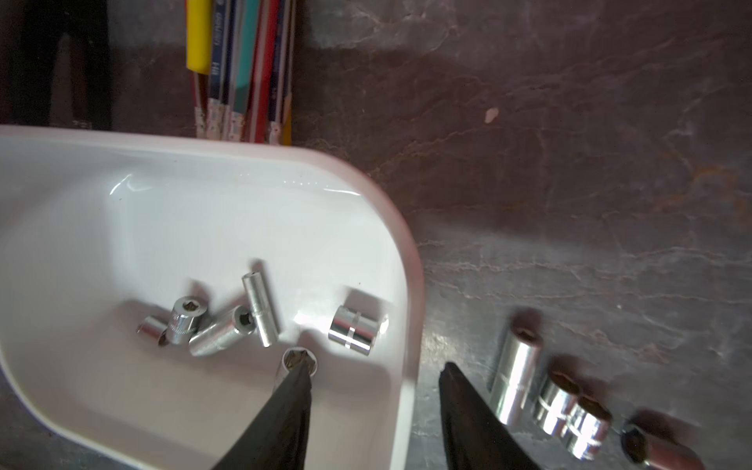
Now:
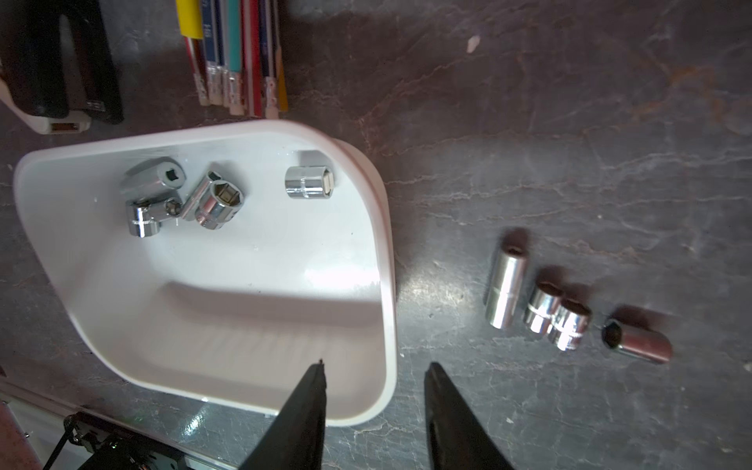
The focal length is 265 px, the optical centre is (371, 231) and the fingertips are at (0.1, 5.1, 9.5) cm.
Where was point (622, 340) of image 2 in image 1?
[648, 456]
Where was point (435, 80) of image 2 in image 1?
[450, 144]
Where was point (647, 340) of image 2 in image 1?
[676, 457]
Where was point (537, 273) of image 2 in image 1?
[550, 362]
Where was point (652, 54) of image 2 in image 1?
[673, 147]
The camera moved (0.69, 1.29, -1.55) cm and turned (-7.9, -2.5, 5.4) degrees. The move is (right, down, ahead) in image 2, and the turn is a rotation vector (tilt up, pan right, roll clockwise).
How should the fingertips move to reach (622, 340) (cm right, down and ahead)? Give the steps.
In image 1: (648, 456)
Lens distortion: small, but non-square pixels can throw off triangulation
Depth ~ 15.1 cm
Right of the camera ~ 14.4 cm
Down from the camera ~ 5.8 cm
Offset = (right, down, depth) - fingertips = (14.4, 5.8, 15.1) - (0.1, 5.1, 9.5) = (14.3, 0.7, 5.6) cm
Between the fingers? no
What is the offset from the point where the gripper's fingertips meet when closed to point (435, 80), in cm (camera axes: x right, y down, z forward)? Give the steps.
In image 1: (450, 144)
Lens distortion: small
Corrected for the turn = (450, 144) rotated by (7.9, 2.5, -5.4) degrees = (457, 91)
Shift in x = 457 - 435 = 22 px
Pixels from centre = 457 - 371 = 86 px
Depth = (focal length * move right - pixels from centre * move ahead) / shift = (265 * 0.69 - 86 * (-1.55)) / 22 = (182.85 - (-133.3)) / 22 = 316.15 / 22 = 14.4 cm
Right of the camera ~ 3.5 cm
Down from the camera ~ -7.7 cm
Offset = (right, down, depth) - fingertips = (3.5, -7.7, 14.4) - (0.1, 5.1, 9.5) = (3.4, -12.8, 4.9) cm
Between the fingers? no
